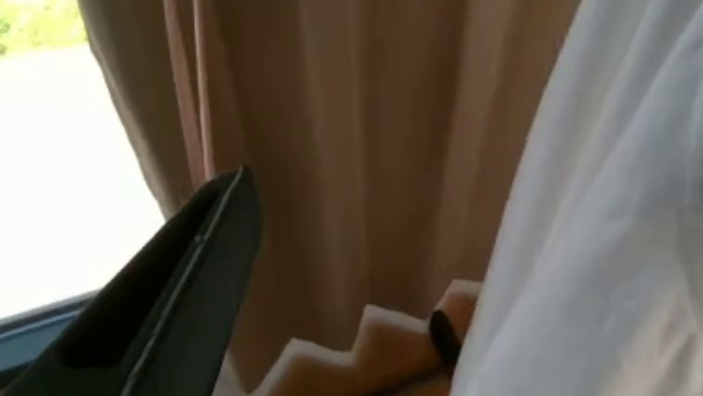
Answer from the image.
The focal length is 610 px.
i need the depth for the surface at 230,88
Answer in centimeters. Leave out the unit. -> 79
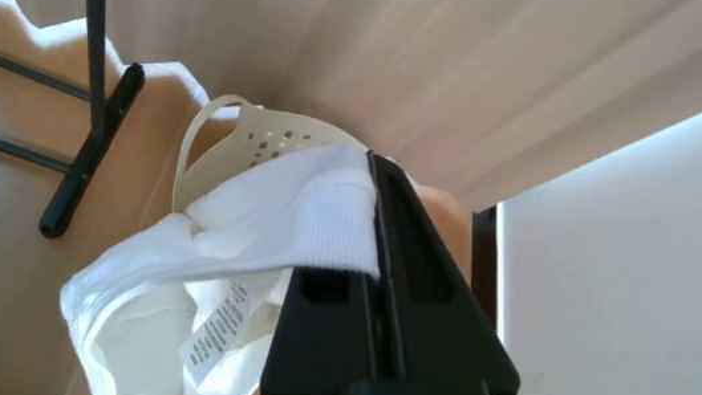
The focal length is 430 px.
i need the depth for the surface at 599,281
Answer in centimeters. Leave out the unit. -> 97
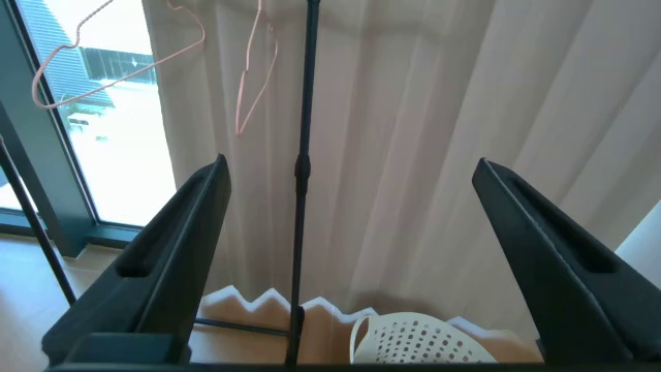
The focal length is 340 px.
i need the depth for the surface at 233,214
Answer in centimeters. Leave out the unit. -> 118
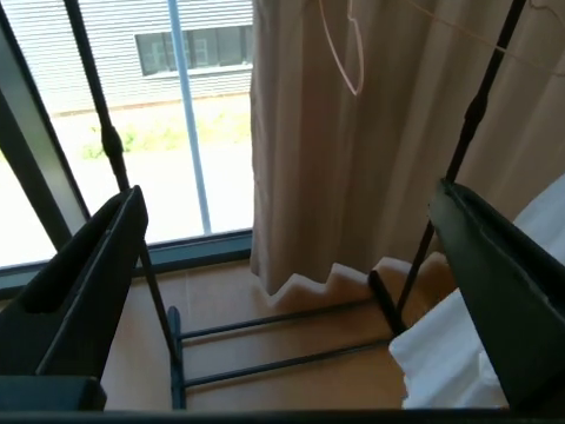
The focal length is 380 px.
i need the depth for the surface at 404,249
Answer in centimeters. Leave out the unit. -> 157
